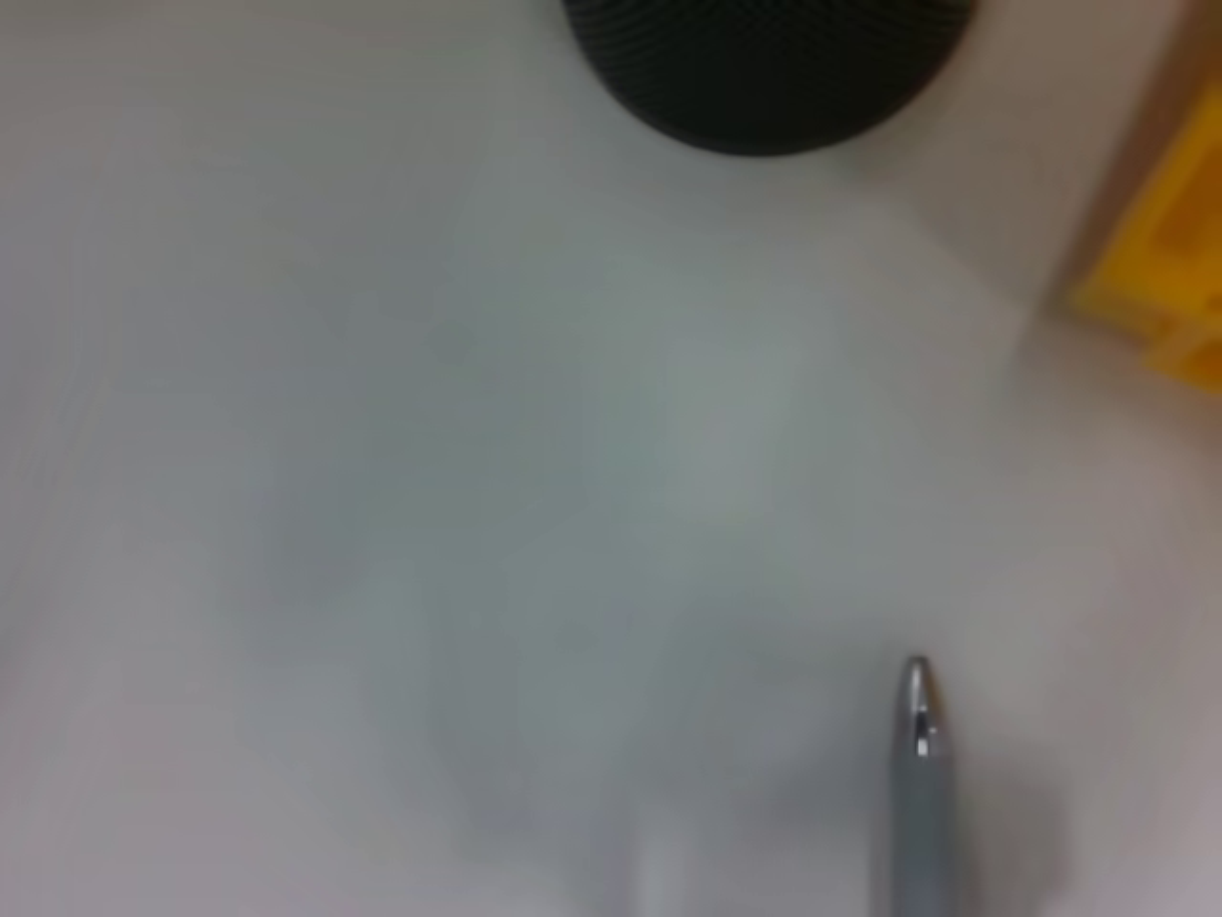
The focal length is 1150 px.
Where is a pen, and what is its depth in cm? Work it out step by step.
Location: (923, 851)
Endpoints: (890, 787), (953, 787)
Size in the image = 953 - 890 = 63 px
Physical size ~ 1.1 cm
Depth = focal length * physical size / size in the image = 1150 * 1.1 / 63 = 20.1 cm
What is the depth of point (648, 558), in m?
0.216
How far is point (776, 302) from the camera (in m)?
0.217
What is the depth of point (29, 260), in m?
0.234
